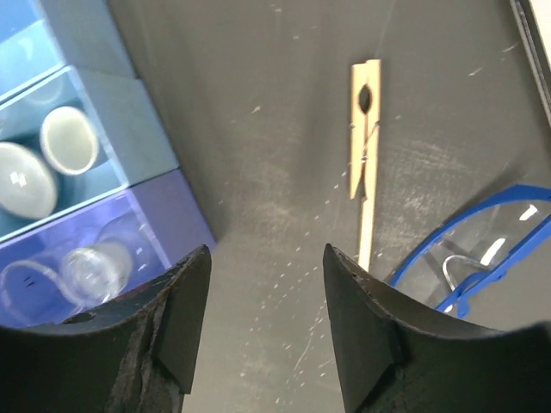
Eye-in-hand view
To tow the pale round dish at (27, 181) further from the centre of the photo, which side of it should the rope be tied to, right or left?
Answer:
Left
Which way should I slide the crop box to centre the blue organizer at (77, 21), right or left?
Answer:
Left
